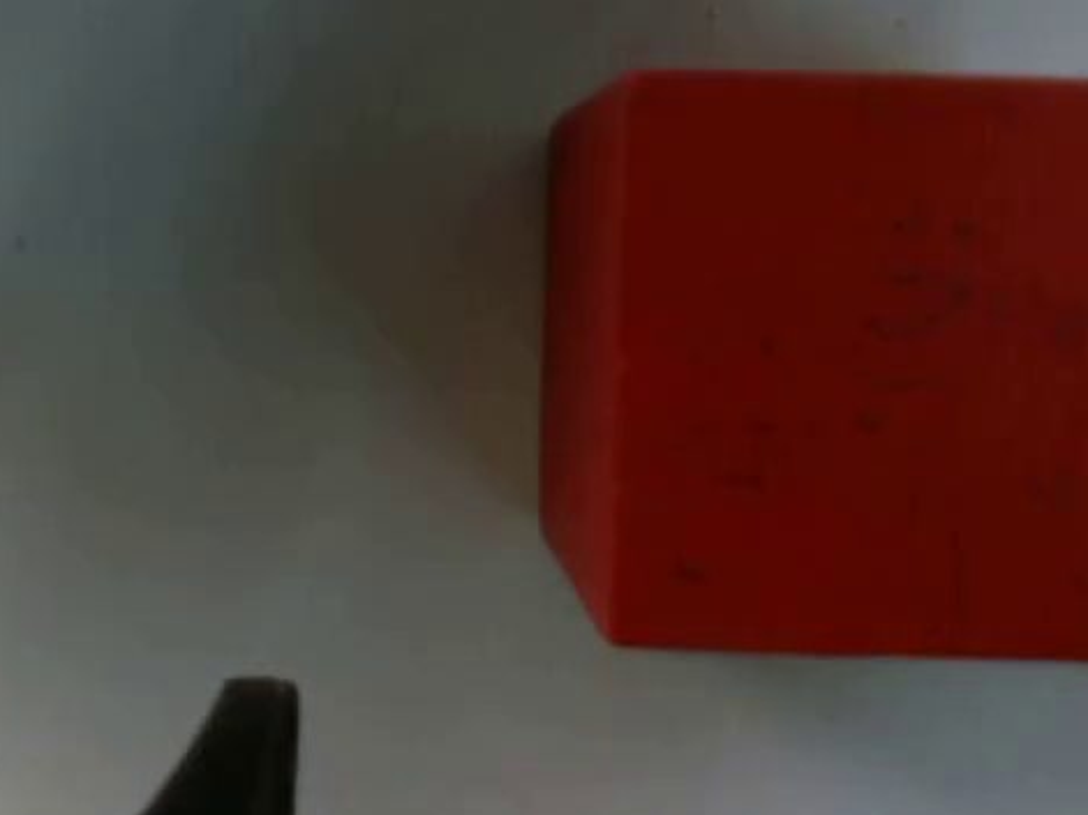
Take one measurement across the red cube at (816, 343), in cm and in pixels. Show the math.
Physical size ≈ 4.7 cm
Edge pixels: (816, 75), (816, 654)
Size in pixels = 654 − 75 = 579 px
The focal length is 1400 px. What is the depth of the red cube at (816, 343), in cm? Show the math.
Distance = focal length × physical size / size in pixels = 1400 × 4.7 / 579 = 11.4 cm
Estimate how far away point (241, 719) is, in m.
0.105
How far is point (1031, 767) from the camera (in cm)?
16.8
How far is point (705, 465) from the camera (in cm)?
11.6
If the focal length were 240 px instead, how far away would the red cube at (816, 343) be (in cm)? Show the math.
Distance = focal length × physical size / size in pixels = 240 × 4.7 / 579 = 1.9 cm
